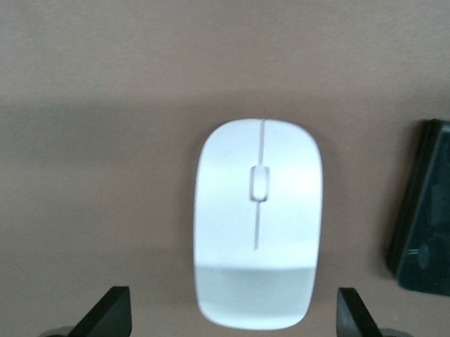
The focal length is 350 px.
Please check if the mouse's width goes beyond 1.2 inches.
Yes
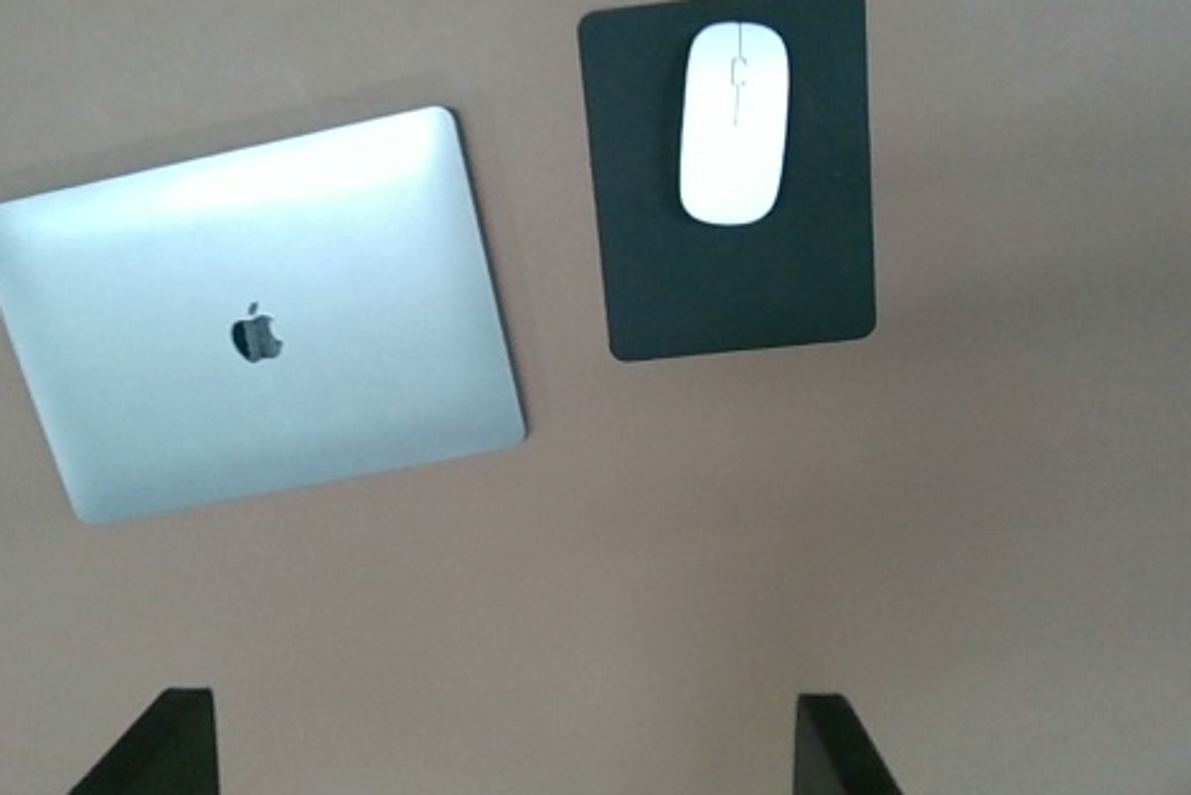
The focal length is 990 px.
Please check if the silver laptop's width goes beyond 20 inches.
No
